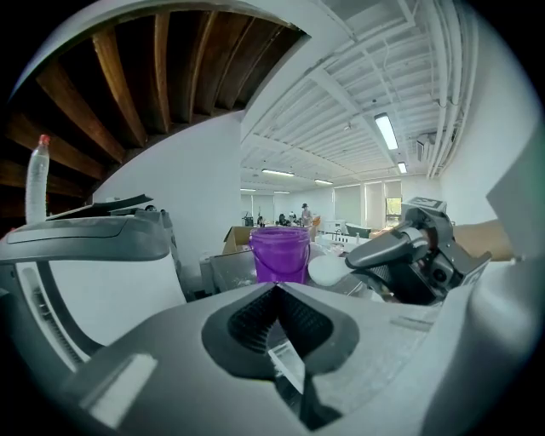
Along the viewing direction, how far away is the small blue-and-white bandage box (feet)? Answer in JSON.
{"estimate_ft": null}
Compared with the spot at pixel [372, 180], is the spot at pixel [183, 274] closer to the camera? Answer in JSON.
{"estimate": true}
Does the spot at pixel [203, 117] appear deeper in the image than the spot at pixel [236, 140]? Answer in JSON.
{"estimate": false}
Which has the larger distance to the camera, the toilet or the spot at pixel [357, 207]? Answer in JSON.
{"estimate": null}
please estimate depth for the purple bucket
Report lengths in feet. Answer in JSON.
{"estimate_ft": 0.9}
